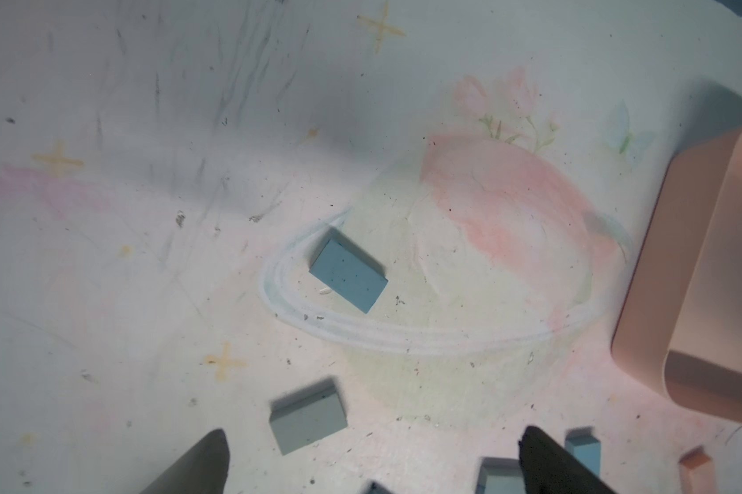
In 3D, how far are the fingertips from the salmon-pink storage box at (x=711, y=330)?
I estimate 32.6 cm.
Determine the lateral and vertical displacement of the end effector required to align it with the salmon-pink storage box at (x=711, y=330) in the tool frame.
It's 28.6 cm to the right and 7.1 cm down.
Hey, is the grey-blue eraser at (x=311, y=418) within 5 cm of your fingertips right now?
No
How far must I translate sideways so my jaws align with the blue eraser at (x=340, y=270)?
Best guess: 2.0 cm to the left.
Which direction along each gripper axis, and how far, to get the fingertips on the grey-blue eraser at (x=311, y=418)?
Measured from the fingertips in the gripper's own frame, the grey-blue eraser at (x=311, y=418) lies 4.0 cm to the left, 8.0 cm down and 6.5 cm forward.
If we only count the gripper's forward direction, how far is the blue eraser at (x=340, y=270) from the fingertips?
That'd be 10.0 cm.
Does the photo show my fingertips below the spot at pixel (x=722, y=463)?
No.
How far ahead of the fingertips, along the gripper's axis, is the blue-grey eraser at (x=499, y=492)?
Still 6.4 cm.
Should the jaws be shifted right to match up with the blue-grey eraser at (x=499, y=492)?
Yes
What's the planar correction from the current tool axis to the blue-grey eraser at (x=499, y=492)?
The alignment correction needed for the blue-grey eraser at (x=499, y=492) in the tool frame is 9.5 cm to the right and 15.5 cm down.
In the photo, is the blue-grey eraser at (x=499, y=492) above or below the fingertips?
In the photo, the blue-grey eraser at (x=499, y=492) is below the fingertips.
